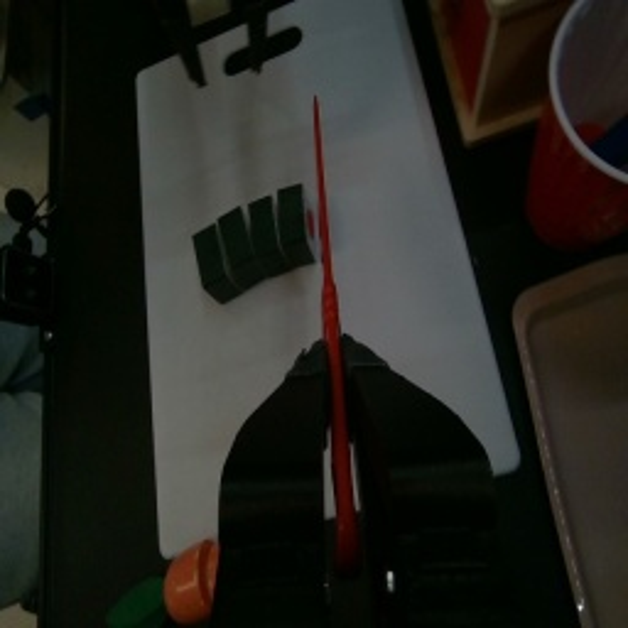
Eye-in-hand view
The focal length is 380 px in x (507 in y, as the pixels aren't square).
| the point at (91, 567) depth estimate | 307 millimetres |
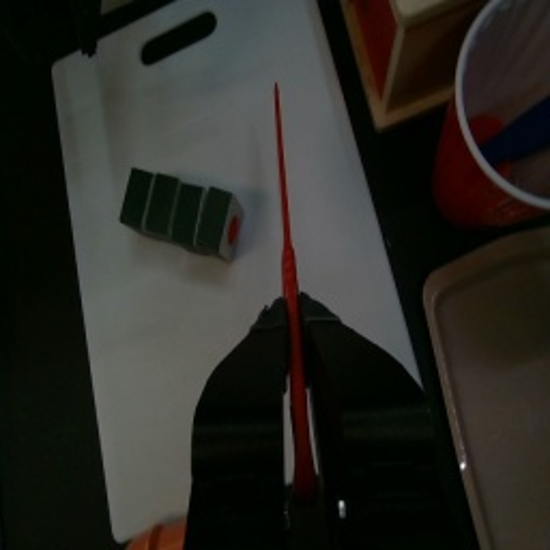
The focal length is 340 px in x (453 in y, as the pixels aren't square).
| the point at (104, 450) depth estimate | 294 millimetres |
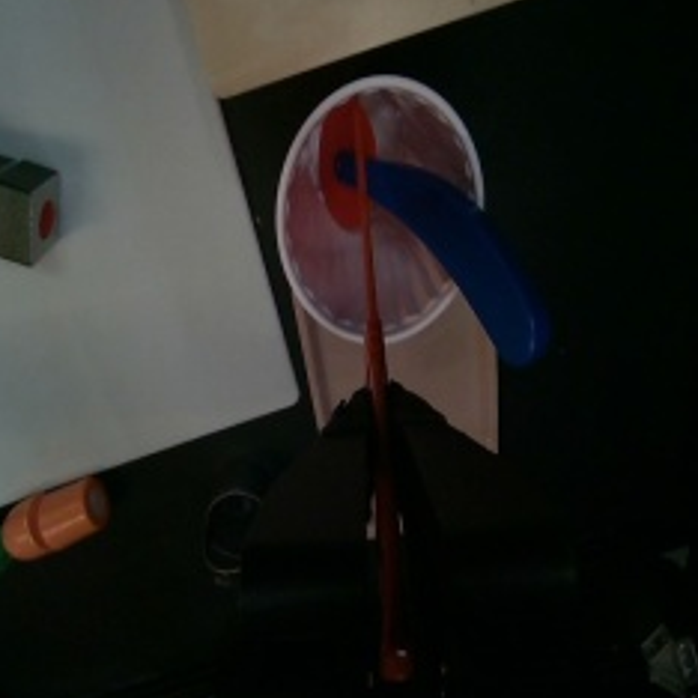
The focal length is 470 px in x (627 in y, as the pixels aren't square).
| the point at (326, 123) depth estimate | 281 millimetres |
